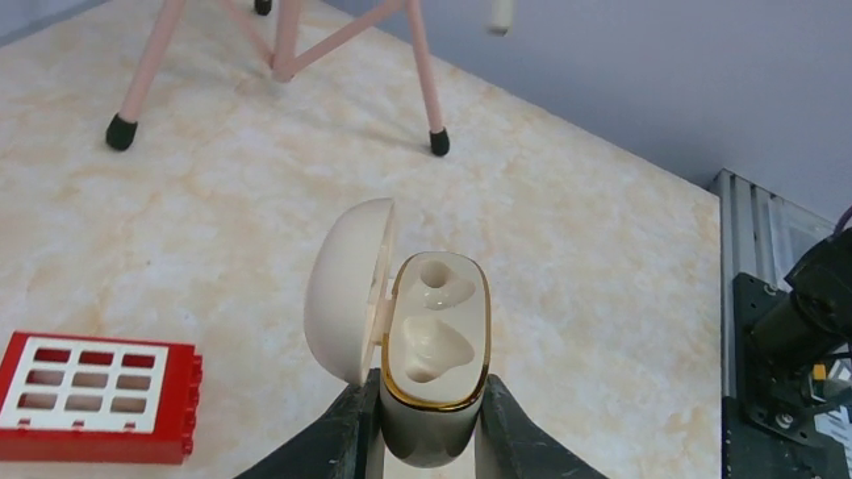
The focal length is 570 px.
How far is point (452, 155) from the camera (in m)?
0.60
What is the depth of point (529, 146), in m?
0.65
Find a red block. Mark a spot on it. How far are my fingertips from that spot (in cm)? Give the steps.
Where the fingertips would meet: at (427, 390), depth ≈ 14.9 cm
Red block: at (91, 402), depth ≈ 30.2 cm
Ahead = object depth − fingertip depth = 30.2 − 14.9 = 15.3 cm
Right of the fingertips ≈ -18.0 cm
Down from the fingertips ≈ 2.7 cm
Total distance = √(ahead² + right² + down²) = √(15.3² + (-18.0)² + 2.7²) = 23.8 cm
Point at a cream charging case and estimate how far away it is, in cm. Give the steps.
Location: (420, 315)
Opposite edges: (330, 231), (478, 411)
Apparent size = √((478 − 330)² + (411 − 231)²) = 233 px
Real size ≈ 4.8 cm
Depth = focal length × real size ÷ apparent size = 570 × 4.8 ÷ 233 = 11.7 cm
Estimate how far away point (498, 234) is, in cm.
53.8
